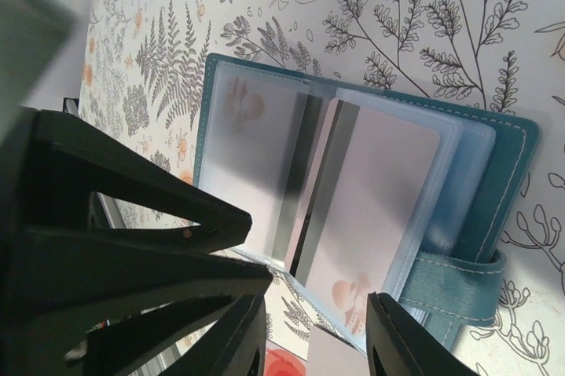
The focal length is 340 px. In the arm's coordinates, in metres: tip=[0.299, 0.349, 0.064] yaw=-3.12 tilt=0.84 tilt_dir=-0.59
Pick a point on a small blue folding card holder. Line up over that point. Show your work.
Small blue folding card holder: at (454, 280)
Spot straight below the gripper: (392, 283)
Gap right in the picture ≈ 0.021 m
Gap up in the picture ≈ 0.005 m
Picture right, in the arm's axes = (cos(yaw), sin(yaw)) = (cos(-3.12), sin(-3.12)) = (-1.000, -0.022)
Picture up, in the arm's axes = (-sin(yaw), cos(yaw)) = (0.022, -1.000)
Move = gap right × picture right + gap up × picture up = 0.021 × (-1.000, -0.022) + 0.005 × (0.022, -1.000) = (-0.021, -0.005) m
New position = tip + move = (0.299, 0.349) + (-0.021, -0.005) = (0.278, 0.344) m
Distance to move = √((-0.021)² + (-0.005)²) = 0.022 m
Already lined up (within 0.02 m)? 0.022 ≥ 0.02, so no
